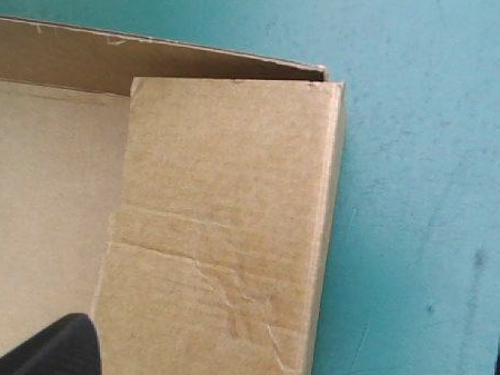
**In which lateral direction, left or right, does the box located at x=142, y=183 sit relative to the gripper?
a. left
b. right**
a. left

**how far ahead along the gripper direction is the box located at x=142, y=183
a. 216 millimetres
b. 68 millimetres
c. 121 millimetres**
c. 121 millimetres

